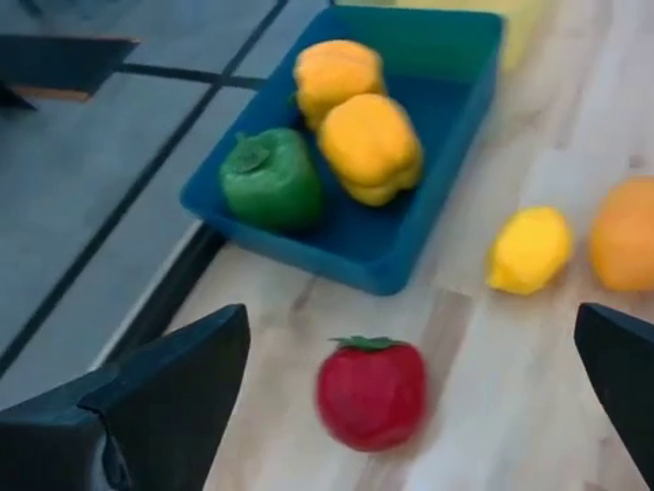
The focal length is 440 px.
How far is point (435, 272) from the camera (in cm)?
33.2
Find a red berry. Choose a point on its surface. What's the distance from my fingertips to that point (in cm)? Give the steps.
Where the fingertips would meet: at (413, 327), depth ≈ 11.0 cm
Red berry: at (371, 393), depth ≈ 23.5 cm
Forward = object depth - fingertip depth = 23.5 - 11.0 = 12.5 cm
Right of the fingertips ≈ -1.1 cm
Down from the fingertips ≈ 5.7 cm
Straight-line distance = √(forward² + right² + down²) = √(12.5² + (-1.1)² + 5.7²) = 13.8 cm
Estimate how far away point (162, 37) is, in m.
2.402
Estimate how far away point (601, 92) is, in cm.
38.2
